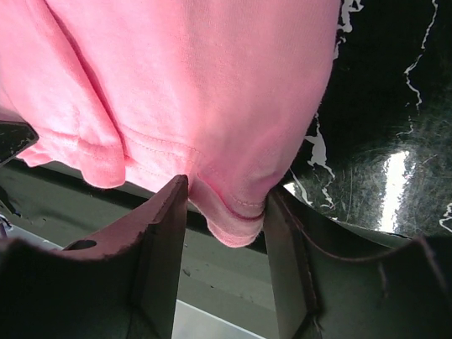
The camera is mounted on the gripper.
Operator: Robot, is the pink cloth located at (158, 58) under 3 centimeters from your finger tips? Yes or no?
Robot: no
